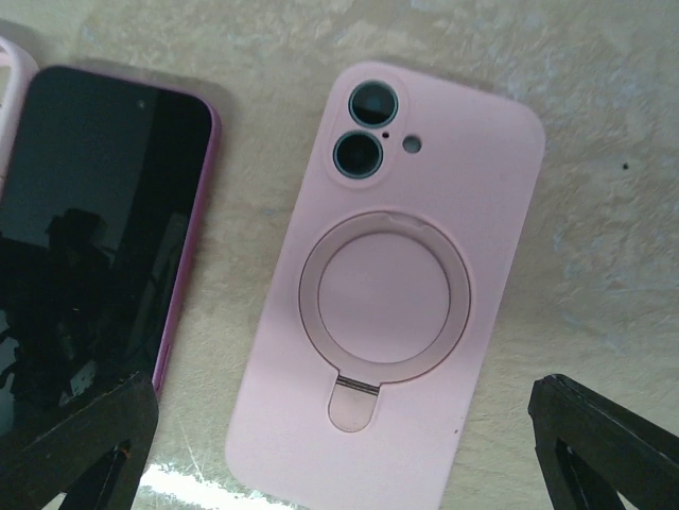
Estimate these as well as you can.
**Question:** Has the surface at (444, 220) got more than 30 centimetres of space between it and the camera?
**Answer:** No

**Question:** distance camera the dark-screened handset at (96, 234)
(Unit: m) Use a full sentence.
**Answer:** The dark-screened handset at (96, 234) is at a depth of 0.144 metres.

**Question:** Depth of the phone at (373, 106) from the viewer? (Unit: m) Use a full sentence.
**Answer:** The distance from the camera to the phone at (373, 106) is 0.138 metres.

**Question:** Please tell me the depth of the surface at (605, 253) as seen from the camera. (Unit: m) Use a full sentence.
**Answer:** From the viewpoint of this photo, the surface at (605, 253) is 0.147 metres away.

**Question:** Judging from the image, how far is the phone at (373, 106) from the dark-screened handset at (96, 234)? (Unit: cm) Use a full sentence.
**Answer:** From the phone at (373, 106) to the dark-screened handset at (96, 234) it is 10.6 centimetres.

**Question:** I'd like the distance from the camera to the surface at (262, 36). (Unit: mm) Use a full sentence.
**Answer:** The distance from the camera to the surface at (262, 36) is 154 millimetres.

